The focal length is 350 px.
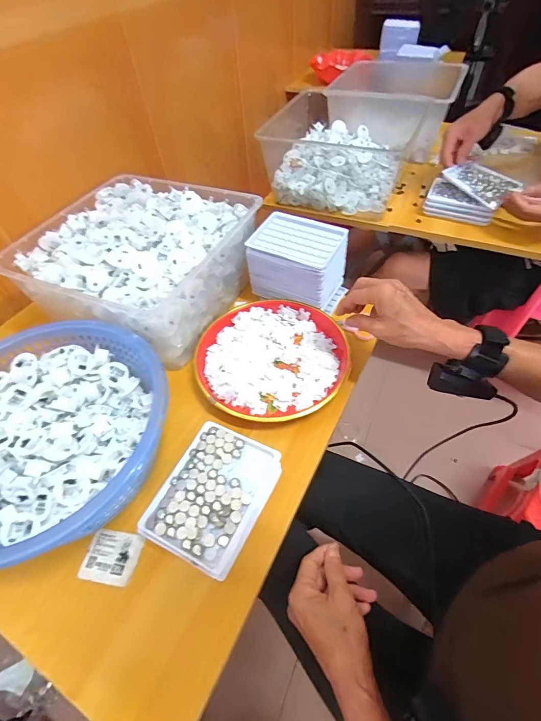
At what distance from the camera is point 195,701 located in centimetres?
31.6

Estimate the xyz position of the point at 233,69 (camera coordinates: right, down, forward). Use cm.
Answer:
(-11.2, -87.9, 106.2)

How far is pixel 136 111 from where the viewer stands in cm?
78.6

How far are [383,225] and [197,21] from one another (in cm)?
82.5

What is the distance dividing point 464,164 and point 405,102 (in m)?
0.21

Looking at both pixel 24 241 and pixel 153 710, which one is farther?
pixel 24 241

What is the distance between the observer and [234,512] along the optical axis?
34.6 centimetres

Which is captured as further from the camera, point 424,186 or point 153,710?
point 424,186

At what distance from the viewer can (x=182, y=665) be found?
13.08 inches

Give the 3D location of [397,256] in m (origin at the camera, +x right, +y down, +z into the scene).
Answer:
(0.301, -0.248, 0.837)

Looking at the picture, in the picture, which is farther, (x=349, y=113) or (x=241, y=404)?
(x=349, y=113)

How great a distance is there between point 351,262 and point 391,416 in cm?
64.7

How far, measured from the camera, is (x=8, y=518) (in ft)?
1.17

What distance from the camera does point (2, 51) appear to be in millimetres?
654

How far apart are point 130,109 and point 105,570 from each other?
2.912 feet

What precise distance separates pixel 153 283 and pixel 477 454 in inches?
35.33

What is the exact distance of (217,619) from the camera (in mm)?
365

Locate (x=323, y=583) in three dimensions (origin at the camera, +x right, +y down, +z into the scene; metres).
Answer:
(0.056, 0.233, 0.368)

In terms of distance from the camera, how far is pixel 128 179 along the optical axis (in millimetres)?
634

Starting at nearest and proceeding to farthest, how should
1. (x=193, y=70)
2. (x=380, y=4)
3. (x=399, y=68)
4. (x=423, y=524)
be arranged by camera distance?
1. (x=423, y=524)
2. (x=399, y=68)
3. (x=193, y=70)
4. (x=380, y=4)

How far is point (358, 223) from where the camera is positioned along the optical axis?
75.5 centimetres

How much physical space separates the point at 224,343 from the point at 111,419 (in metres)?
0.19

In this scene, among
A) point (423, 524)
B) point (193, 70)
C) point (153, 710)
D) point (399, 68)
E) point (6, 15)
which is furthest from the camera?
point (193, 70)
